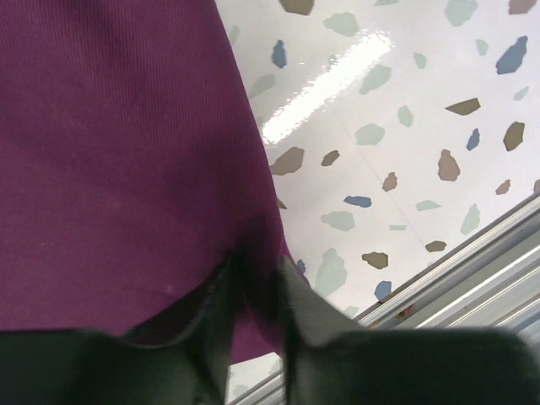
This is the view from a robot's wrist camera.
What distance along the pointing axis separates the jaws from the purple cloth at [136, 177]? 2.6 centimetres.
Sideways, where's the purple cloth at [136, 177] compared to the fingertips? 5.4 centimetres left.
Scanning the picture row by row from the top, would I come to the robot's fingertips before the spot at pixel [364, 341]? Yes.
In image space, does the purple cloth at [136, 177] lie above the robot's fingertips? Yes.
